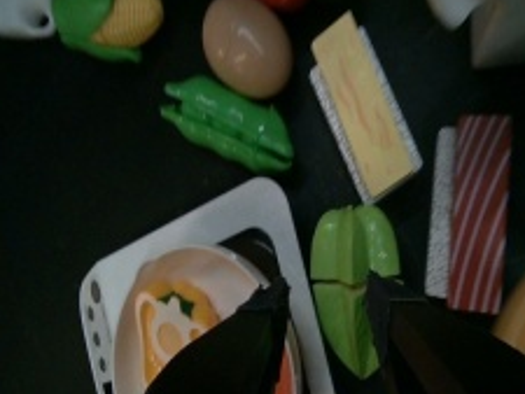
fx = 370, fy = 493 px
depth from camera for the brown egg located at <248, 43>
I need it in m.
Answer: Approximately 0.217 m
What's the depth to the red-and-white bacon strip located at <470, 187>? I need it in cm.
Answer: Approximately 19.1 cm
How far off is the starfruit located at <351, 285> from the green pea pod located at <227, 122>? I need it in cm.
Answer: Approximately 10.9 cm
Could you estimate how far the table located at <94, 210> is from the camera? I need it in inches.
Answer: Approximately 11.2 in
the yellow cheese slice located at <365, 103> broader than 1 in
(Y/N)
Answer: Y
